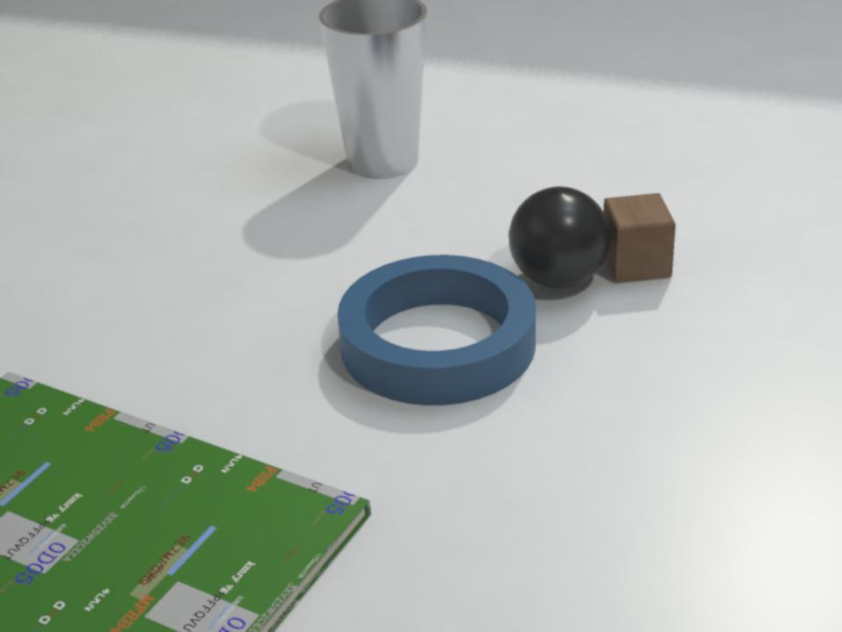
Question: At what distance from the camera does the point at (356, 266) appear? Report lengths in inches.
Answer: 32.0 in

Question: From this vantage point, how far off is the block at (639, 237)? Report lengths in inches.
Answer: 30.3 in

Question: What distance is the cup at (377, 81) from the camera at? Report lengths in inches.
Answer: 33.5 in

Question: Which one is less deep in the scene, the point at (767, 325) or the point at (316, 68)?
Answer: The point at (767, 325)

